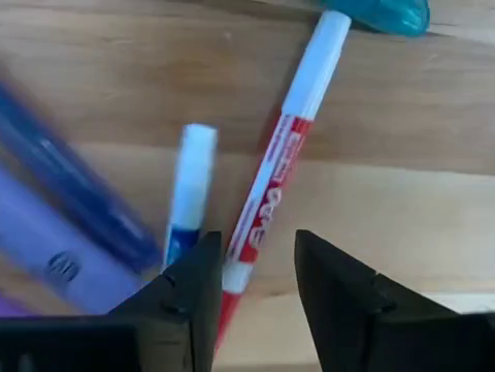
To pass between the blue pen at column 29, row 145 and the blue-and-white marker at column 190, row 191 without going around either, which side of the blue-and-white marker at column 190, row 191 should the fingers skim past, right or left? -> Left.
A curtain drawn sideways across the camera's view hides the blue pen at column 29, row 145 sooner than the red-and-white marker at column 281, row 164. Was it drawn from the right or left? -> Left.
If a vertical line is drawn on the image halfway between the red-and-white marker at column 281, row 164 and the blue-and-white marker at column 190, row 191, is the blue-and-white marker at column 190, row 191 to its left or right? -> Left.
